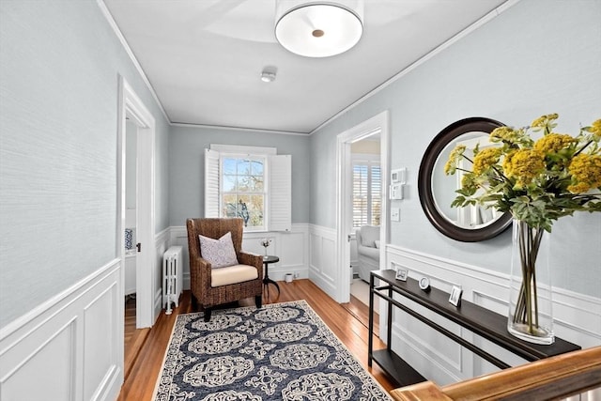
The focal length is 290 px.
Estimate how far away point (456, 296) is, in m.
1.746
